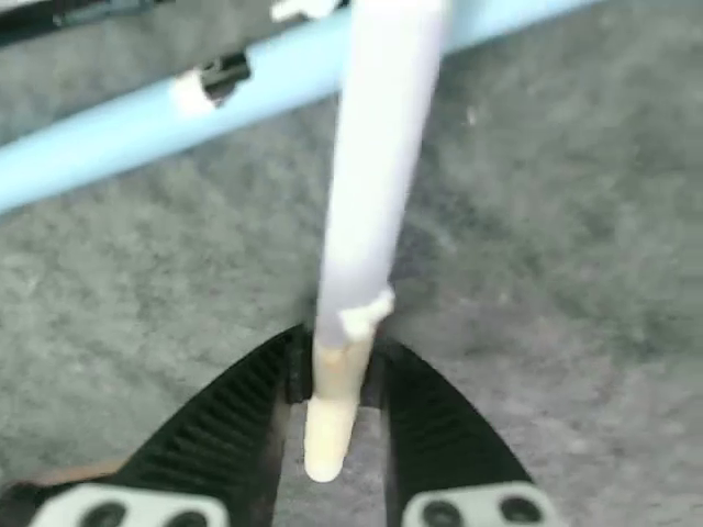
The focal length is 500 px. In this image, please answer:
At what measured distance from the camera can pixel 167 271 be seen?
0.415 feet

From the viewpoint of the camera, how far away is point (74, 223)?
0.121m

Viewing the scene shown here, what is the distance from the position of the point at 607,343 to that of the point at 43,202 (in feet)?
0.457

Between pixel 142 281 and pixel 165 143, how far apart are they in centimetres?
4.4

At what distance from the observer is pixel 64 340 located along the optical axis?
0.482 ft

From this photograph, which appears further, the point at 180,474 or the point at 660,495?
the point at 660,495

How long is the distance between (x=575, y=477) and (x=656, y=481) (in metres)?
0.024

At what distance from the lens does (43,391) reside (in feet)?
0.534

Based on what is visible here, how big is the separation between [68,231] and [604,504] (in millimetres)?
182

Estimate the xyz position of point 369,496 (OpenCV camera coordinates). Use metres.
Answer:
(0.008, 0.085, 0.178)

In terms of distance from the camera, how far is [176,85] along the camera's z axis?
0.094 metres

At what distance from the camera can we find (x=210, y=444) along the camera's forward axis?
0.090 metres

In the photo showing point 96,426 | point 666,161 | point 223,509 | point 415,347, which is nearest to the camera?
point 223,509

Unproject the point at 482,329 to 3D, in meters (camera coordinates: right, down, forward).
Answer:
(0.034, 0.018, 0.126)

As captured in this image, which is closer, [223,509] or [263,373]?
[223,509]

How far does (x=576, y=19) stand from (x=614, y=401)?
0.100 metres

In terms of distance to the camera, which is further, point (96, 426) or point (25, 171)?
point (96, 426)

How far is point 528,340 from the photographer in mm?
126

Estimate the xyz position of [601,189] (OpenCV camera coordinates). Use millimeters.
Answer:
(51, -14, 100)

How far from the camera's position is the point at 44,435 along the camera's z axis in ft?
0.586

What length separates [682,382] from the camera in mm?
128

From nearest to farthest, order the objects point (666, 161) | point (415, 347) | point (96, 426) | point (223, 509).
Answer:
point (223, 509)
point (666, 161)
point (415, 347)
point (96, 426)

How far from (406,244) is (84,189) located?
7.5 centimetres
